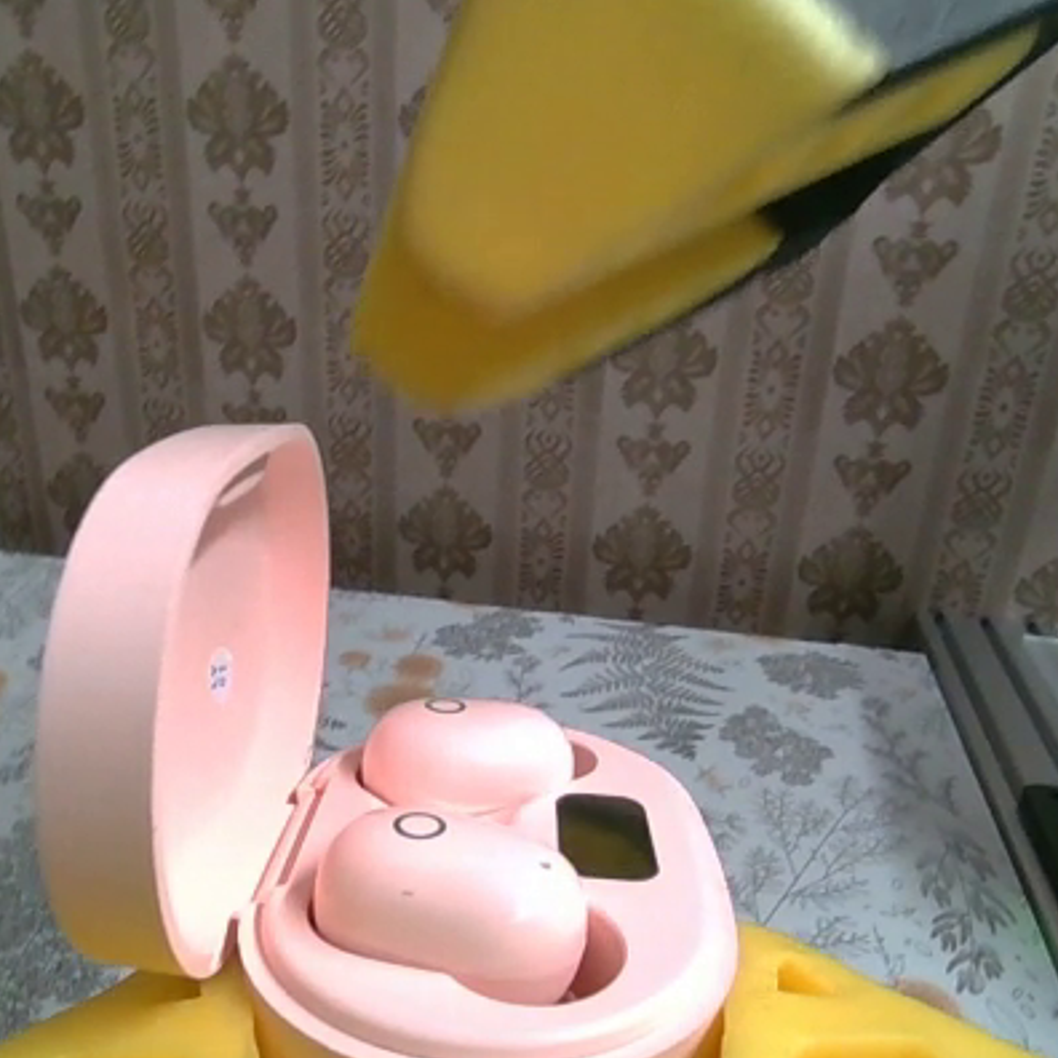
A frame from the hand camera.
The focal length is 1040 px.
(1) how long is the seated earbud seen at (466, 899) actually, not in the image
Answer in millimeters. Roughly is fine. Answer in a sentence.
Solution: I'd put the seated earbud seen at (466, 899) at 20 mm.
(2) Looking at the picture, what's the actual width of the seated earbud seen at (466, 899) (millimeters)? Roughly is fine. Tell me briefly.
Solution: Roughly 12 mm.
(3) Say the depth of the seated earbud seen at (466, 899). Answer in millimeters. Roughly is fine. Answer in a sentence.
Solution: It's roughly 75 mm from the lens.
